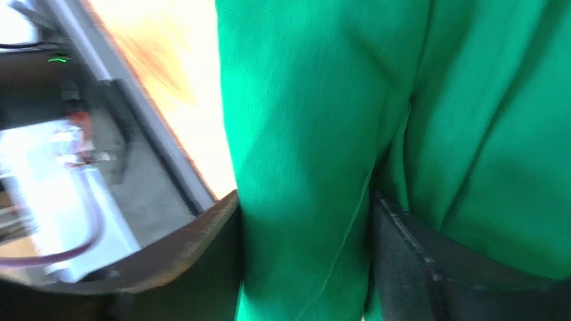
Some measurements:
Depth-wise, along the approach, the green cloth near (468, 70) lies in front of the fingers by 1.3 cm.
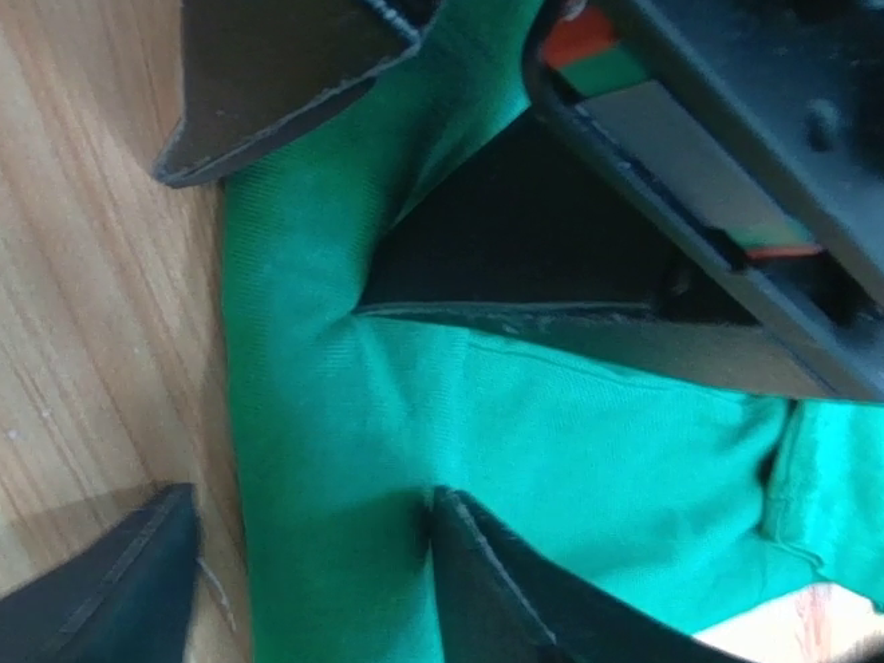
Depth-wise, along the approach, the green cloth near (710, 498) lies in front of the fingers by 7.1 cm.
